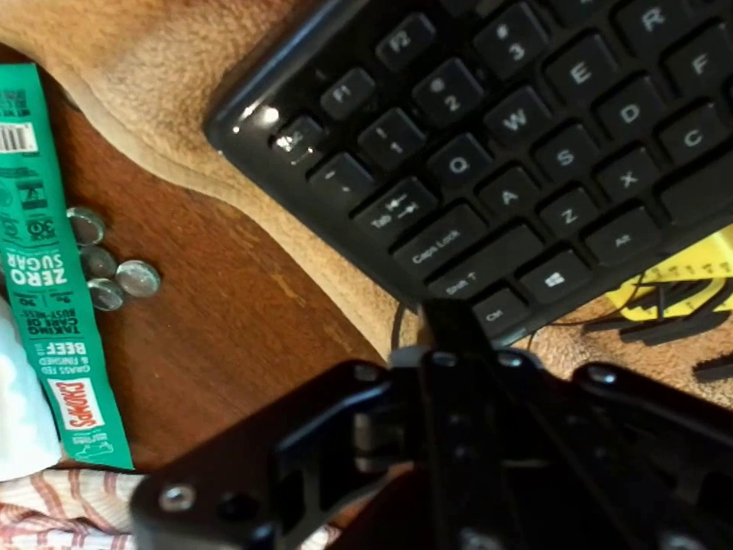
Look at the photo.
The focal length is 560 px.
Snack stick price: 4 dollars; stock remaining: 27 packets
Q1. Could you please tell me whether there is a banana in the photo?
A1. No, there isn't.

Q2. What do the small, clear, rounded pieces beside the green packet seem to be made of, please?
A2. They seem to be made of clear glass.

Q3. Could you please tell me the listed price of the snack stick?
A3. 4 dollars

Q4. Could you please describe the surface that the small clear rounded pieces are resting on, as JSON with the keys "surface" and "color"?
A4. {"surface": "wood", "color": "reddish brown"}

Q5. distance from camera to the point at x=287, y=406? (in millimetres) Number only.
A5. 108

